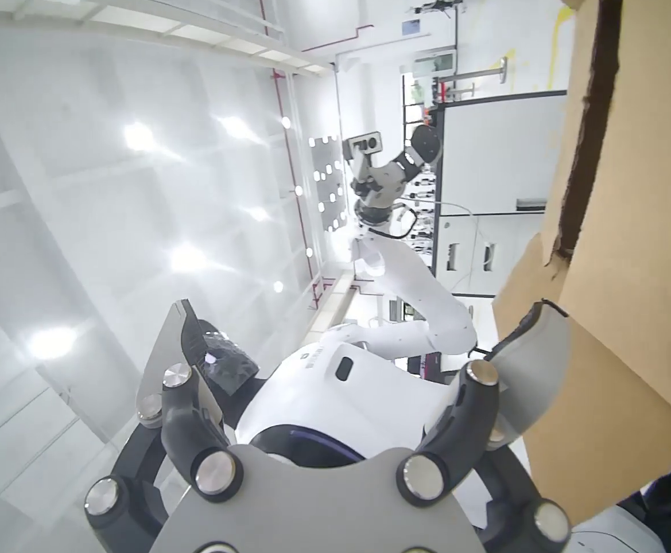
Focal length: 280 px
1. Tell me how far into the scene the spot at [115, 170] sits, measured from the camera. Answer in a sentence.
Its depth is about 2.79 m.
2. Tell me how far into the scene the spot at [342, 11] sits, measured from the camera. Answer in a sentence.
Its depth is about 4.21 m.
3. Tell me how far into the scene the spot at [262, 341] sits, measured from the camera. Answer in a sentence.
Its depth is about 4.72 m.
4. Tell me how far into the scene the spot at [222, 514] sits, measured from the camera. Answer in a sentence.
Its depth is about 0.05 m.
